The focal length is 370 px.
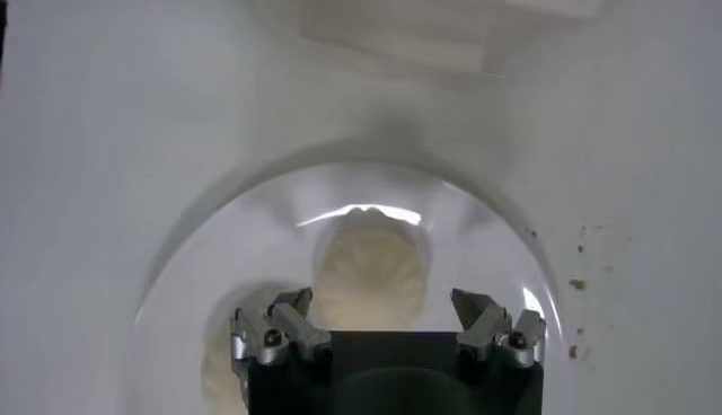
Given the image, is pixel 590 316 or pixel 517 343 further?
pixel 590 316

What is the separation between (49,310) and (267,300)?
0.151 meters

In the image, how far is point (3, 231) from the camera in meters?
0.255

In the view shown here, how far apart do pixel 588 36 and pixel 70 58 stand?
0.403m

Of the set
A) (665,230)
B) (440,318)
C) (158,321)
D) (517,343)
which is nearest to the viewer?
(517,343)

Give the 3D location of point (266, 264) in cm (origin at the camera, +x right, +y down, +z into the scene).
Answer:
(-7.1, 4.0, 26.6)

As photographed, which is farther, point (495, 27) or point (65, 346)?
point (495, 27)

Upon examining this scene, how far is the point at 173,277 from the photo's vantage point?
0.815 feet

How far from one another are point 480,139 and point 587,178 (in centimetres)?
9.9

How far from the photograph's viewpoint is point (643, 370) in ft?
1.020

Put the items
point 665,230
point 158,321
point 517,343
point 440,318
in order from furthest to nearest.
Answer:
1. point 665,230
2. point 440,318
3. point 158,321
4. point 517,343

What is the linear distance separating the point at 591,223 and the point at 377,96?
207 mm

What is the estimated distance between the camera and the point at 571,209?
0.305 meters

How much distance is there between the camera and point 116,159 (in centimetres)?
26.4

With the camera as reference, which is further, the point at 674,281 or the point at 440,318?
the point at 674,281

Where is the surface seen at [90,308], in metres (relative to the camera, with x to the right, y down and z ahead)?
(-0.195, 0.071, 0.260)

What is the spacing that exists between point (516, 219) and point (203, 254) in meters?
0.239

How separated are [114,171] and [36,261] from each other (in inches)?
3.18

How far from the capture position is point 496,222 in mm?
268

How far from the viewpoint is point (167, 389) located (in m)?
0.255

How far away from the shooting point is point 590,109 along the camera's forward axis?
1.009 ft

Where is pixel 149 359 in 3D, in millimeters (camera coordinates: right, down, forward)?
(-147, 102, 249)

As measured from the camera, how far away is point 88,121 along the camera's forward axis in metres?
0.263
